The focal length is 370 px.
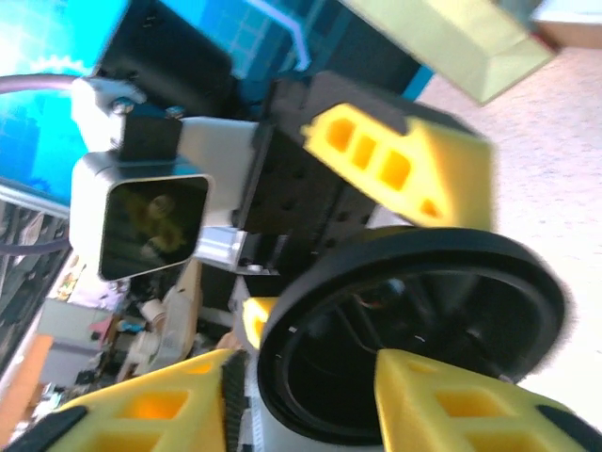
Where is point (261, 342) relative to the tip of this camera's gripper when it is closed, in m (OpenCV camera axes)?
(-0.013, -0.004, 0.007)

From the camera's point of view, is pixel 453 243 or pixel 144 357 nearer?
pixel 453 243

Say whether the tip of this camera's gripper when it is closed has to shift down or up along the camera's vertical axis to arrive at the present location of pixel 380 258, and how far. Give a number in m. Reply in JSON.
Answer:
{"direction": "up", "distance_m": 0.028}

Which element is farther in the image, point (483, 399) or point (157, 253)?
point (157, 253)

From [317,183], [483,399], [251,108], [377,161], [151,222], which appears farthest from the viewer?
[251,108]

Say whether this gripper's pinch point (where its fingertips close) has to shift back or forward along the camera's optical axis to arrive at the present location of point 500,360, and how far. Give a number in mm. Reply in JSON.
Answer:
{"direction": "forward", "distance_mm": 21}

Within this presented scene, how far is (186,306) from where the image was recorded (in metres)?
1.731

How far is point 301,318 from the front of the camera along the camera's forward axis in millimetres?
92

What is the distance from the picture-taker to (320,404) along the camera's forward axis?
11.6cm

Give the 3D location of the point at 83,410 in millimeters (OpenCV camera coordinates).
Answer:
(-37, 31, 62)

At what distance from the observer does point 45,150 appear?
66.9cm

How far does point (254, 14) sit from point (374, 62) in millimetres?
247

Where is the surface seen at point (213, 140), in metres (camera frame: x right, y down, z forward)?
(-0.036, -0.036, 0.151)

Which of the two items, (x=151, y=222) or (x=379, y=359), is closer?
(x=379, y=359)

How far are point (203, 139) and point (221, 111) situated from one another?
0.190 feet

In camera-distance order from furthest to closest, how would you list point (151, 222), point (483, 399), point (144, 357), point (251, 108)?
point (144, 357), point (251, 108), point (151, 222), point (483, 399)

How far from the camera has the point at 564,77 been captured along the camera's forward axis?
439 millimetres

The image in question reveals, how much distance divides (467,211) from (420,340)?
0.048 metres

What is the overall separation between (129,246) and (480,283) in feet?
0.387

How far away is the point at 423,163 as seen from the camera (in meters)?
0.098

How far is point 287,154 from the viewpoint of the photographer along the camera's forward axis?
0.152 metres

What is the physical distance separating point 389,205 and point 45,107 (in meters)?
0.731

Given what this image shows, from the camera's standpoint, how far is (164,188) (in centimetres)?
13.0

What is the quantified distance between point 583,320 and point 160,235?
1.243ft

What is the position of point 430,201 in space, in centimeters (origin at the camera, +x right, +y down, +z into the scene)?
(3.5, -0.8, 10.0)

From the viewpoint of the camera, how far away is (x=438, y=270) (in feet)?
0.280

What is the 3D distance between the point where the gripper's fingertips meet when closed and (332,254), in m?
0.029
